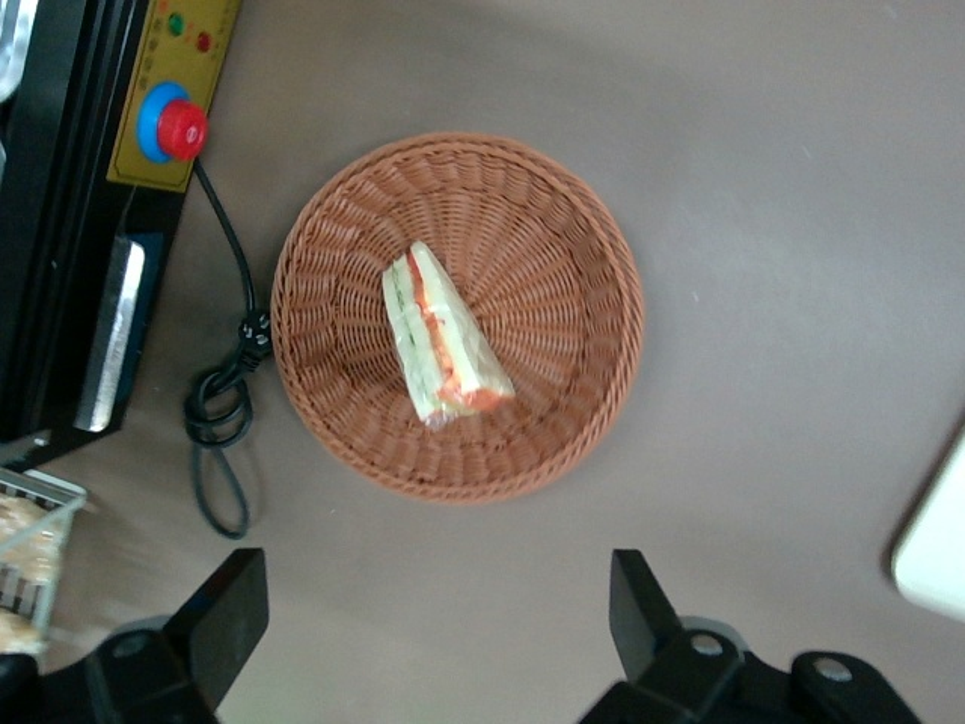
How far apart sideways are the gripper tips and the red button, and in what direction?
Close to 21.5 cm left.
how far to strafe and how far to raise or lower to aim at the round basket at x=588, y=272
9.7 cm right and 7.8 cm up, then it's aligned.
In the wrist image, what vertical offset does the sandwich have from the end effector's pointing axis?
3.2 cm up in the wrist view.
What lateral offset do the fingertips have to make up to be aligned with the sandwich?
1.9 cm left or so.
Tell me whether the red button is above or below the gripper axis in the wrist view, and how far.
You need 18.1 cm up.
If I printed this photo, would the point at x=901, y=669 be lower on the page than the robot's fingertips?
Yes.
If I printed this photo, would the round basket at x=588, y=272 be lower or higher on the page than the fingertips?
The round basket at x=588, y=272 is higher in the photo.
